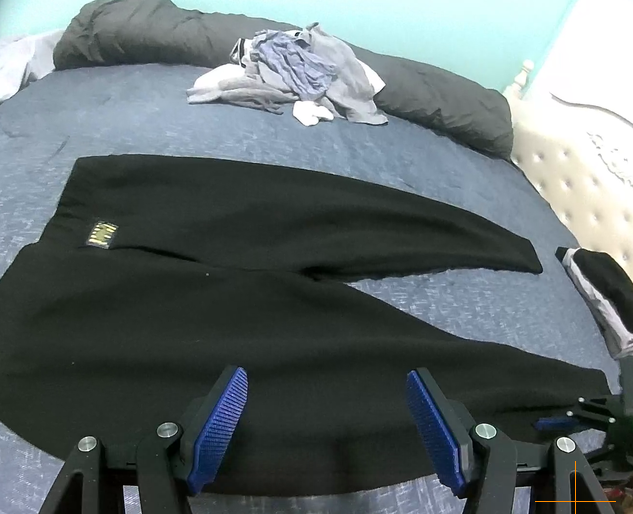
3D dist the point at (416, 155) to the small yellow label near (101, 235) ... 0.758 metres
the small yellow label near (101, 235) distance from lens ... 0.245 metres
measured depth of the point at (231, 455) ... 0.173 metres
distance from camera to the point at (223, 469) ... 0.164 metres
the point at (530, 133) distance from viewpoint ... 1.046 metres
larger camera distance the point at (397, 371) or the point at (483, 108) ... The point at (483, 108)
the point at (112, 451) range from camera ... 0.057 metres
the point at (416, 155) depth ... 0.764 metres
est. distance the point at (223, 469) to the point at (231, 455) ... 0.013 metres
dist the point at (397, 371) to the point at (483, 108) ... 1.165 metres
